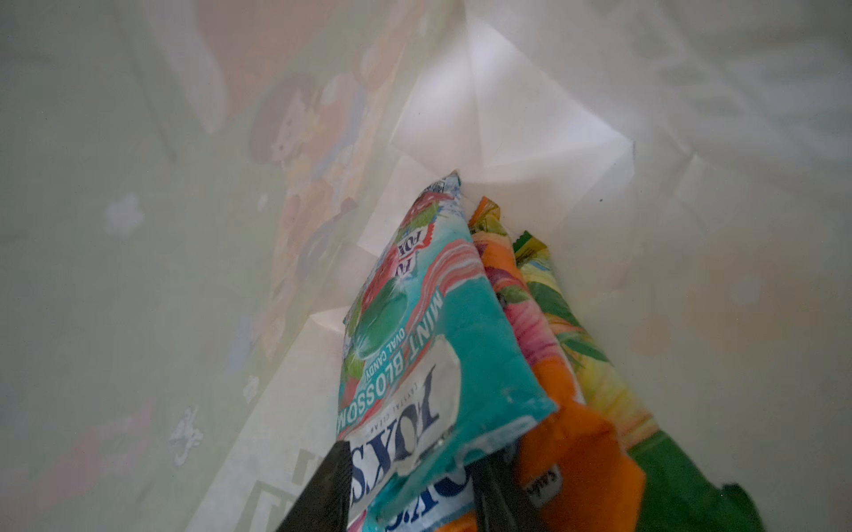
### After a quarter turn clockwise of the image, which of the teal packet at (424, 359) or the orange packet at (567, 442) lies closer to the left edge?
the orange packet

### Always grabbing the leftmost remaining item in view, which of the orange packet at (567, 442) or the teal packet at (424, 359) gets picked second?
the orange packet

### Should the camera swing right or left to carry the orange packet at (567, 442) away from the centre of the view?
left

